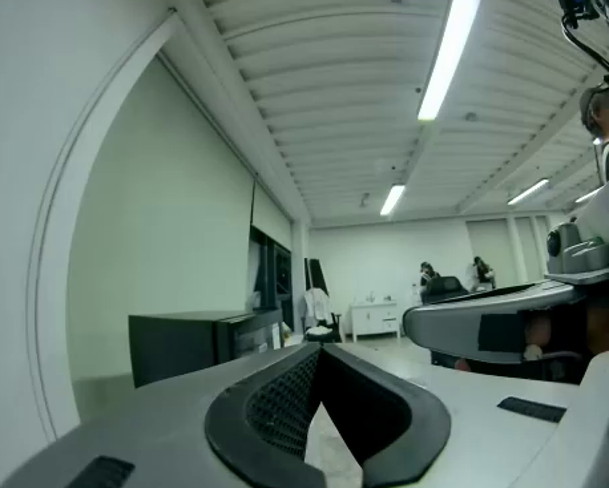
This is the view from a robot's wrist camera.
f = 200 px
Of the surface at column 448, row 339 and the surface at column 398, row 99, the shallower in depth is the surface at column 448, row 339.
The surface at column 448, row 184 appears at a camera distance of 3.2 m.
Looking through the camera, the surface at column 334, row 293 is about 4.1 m away.
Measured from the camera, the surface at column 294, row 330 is 3.4 m away.
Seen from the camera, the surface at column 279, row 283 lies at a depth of 3.4 m.
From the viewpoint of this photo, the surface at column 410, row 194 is 3.6 m away.
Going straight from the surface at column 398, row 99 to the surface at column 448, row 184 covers 2.3 m.
